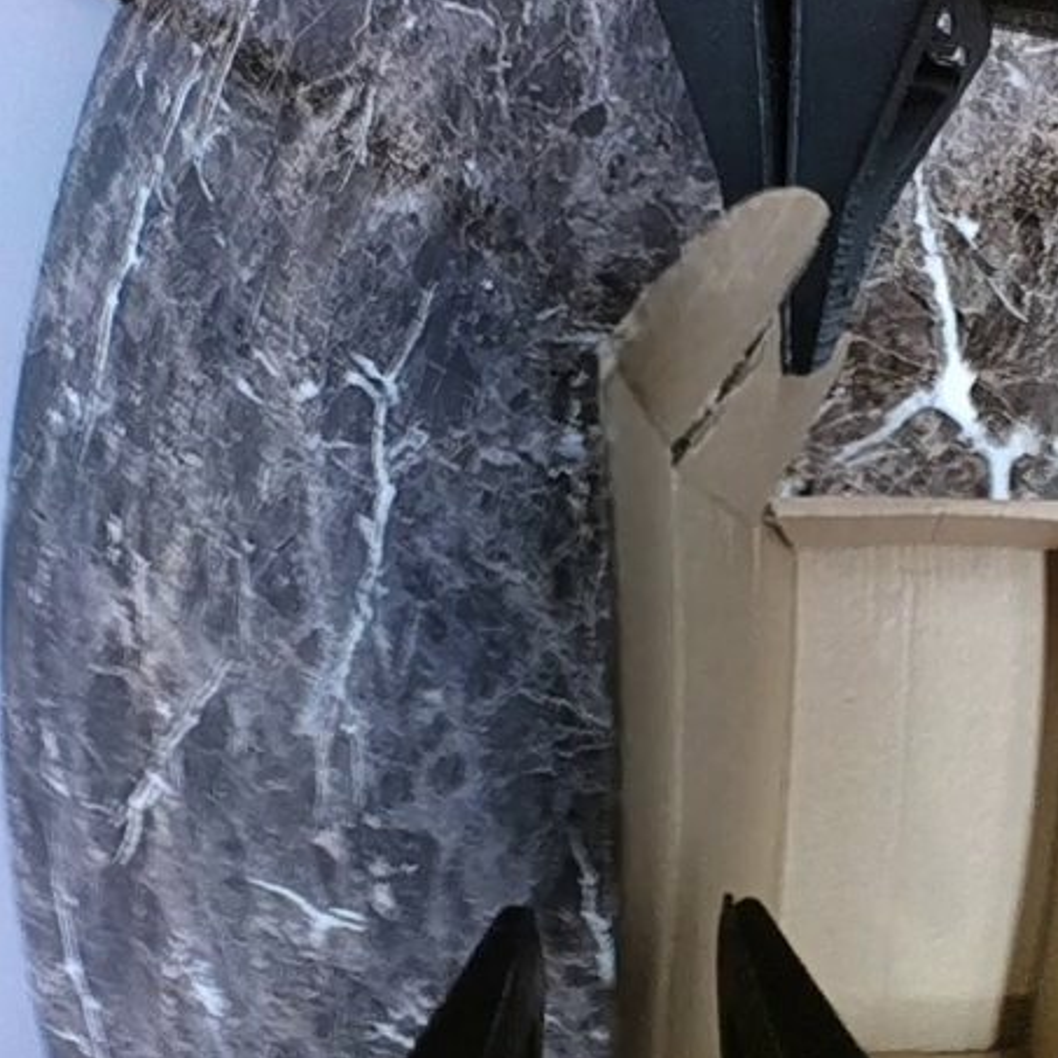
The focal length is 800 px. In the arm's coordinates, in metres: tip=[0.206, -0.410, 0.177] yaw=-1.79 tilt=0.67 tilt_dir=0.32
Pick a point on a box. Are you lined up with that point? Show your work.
Box: pixel (874, 690)
Going straight down, the gripper lands at: (816, 756)
Gap right in the picture: about 0.017 m
Gap up in the picture: about 0.020 m
Picture right, in the arm's axes = (cos(yaw), sin(yaw)) = (cos(-1.79), sin(-1.79)) = (-0.217, -0.976)
Picture up, in the arm's axes = (-sin(yaw), cos(yaw)) = (0.976, -0.217)
Move = gap right * picture right + gap up * picture up = 0.017 * (-0.217, -0.976) + 0.020 * (0.976, -0.217) = (0.016, -0.021) m
Target = tip + move = (0.206, -0.410) + (0.016, -0.021) = (0.222, -0.431) m
Length of the move = sqrt(0.016^2 + (-0.021)^2) = 0.026 m
Lined up (within 0.02 m)? 0.026 >= 0.02, so no
